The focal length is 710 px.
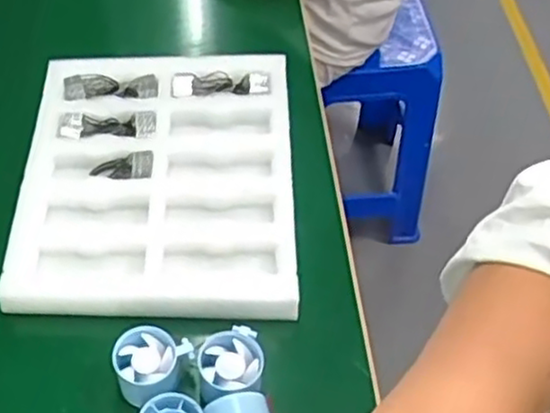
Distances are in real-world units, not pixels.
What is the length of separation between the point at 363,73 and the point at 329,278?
705 millimetres

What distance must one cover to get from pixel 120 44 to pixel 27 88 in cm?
23.8

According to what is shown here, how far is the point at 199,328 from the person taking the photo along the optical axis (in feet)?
2.184

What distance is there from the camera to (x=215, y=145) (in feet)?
2.589

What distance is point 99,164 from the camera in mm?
760

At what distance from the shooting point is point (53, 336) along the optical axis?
66.2 centimetres

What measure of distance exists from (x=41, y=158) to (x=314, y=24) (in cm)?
61.0

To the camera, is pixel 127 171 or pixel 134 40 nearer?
pixel 127 171

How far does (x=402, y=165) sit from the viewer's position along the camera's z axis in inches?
61.76

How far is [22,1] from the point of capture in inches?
52.66

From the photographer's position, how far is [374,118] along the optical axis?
6.482 feet

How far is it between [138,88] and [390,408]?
63.7 centimetres

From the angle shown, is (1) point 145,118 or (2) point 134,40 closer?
(1) point 145,118

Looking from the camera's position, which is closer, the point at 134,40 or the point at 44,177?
the point at 44,177

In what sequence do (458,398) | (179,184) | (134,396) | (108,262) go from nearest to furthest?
(458,398)
(134,396)
(108,262)
(179,184)

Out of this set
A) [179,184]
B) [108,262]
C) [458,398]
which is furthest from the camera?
[179,184]

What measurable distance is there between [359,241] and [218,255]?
989 mm

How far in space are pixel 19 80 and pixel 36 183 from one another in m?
0.818

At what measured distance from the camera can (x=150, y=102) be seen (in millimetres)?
801

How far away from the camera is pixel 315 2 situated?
3.904ft

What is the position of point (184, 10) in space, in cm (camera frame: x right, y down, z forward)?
(-17.2, -36.8, 135.8)

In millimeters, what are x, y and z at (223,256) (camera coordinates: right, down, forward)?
(-51, 49, 706)

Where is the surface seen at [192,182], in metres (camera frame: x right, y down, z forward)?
(-0.088, -0.025, 0.758)
